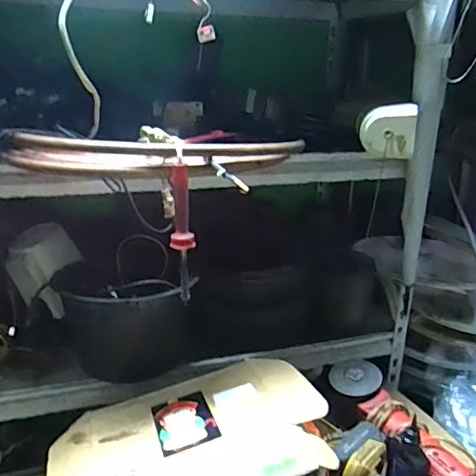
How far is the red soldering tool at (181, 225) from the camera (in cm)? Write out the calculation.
Edges: (184, 163), (183, 302)
Physical span parallel to the image plane ≈ 17.6 cm
Span in the image = √((184 − 183)² + (302 − 163)²) = 139 px
Focal length ≈ 490 px
Depth = focal length × physical span ÷ span in the image = 490 × 17.6 ÷ 139 = 62.0 cm
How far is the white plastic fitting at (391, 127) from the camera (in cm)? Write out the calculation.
Edges: (356, 128), (416, 128)
Physical span parallel to the image plane ≈ 9.7 cm
Span in the image = 416 − 356 = 60 px
Depth = focal length × physical span ÷ span in the image = 490 × 9.7 ÷ 60 = 79.2 cm
